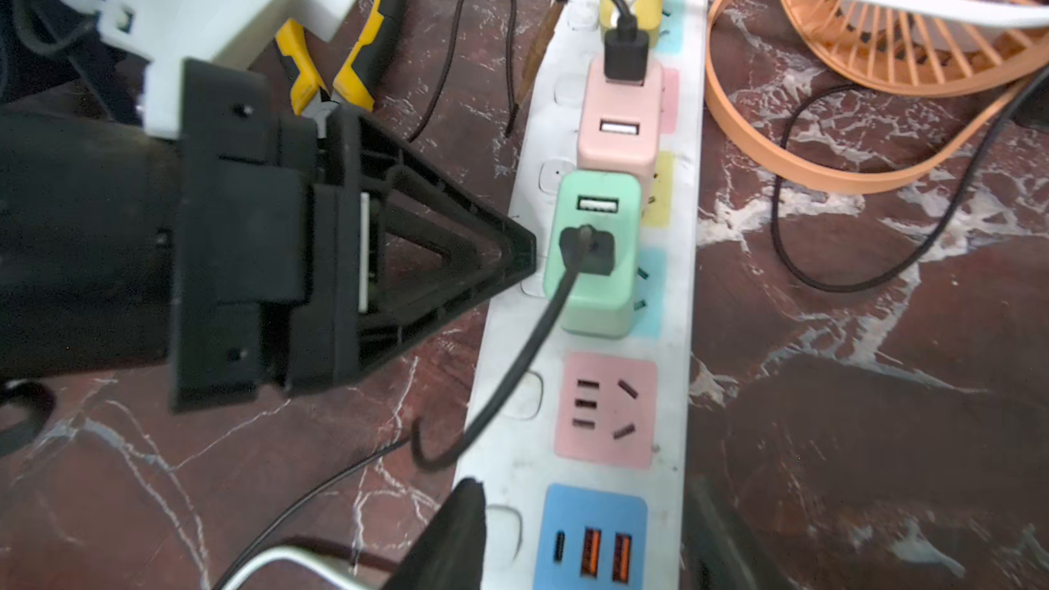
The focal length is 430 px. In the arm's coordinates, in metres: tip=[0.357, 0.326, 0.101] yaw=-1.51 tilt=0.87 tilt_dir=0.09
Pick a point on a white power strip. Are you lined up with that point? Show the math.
White power strip: at (514, 460)
Going straight down, the gripper lands at: (590, 485)
Offset right in the image ≈ -0.027 m
Offset up in the image ≈ 0.008 m
Image right, in the arm's axes = (cos(yaw), sin(yaw)) = (cos(-1.51), sin(-1.51)) = (0.061, -0.998)
Image up, in the arm's axes = (-sin(yaw), cos(yaw)) = (0.998, 0.061)
Move = offset right · image right + offset up · image up = -0.027 · (0.061, -0.998) + 0.008 · (0.998, 0.061) = (0.006, 0.027) m
New position = tip + move = (0.357, 0.326) + (0.006, 0.027) = (0.363, 0.353) m
Length of the move = √(0.006² + 0.027²) = 0.028 m
Lined up (within 0.02 m)? 0.028 ≥ 0.02, so no
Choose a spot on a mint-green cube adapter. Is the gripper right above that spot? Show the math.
Mint-green cube adapter: at (600, 198)
Going straight down, the gripper lands at: (590, 485)
Offset right in the image ≈ 0.004 m
Offset up in the image ≈ 0.076 m
Image right, in the arm's axes = (cos(yaw), sin(yaw)) = (cos(-1.51), sin(-1.51)) = (0.061, -0.998)
Image up, in the arm's axes = (-sin(yaw), cos(yaw)) = (0.998, 0.061)
Move = offset right · image right + offset up · image up = 0.004 · (0.061, -0.998) + 0.076 · (0.998, 0.061) = (0.076, 0.001) m
New position = tip + move = (0.357, 0.326) + (0.076, 0.001) = (0.433, 0.327) m
Length of the move = √(0.076² + 0.001²) = 0.076 m
Lined up (within 0.02 m)? 0.076 ≥ 0.02, so no
